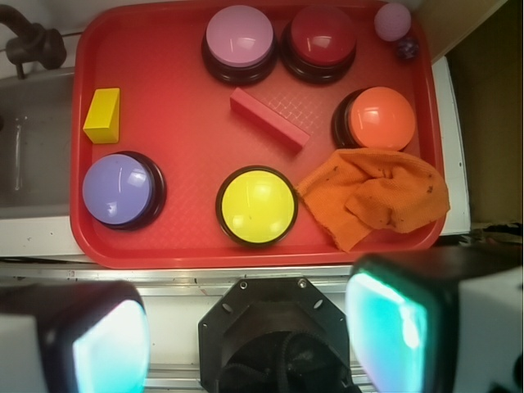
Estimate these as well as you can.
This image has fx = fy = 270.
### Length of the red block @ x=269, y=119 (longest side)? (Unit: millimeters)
93 millimeters.

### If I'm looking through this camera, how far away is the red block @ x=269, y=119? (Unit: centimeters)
28.2 centimeters.

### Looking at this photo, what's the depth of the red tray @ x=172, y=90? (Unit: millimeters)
315 millimeters.

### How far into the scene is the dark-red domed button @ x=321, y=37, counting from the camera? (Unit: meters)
0.285 meters.

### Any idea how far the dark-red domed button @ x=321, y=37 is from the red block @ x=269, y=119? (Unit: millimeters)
110 millimeters.

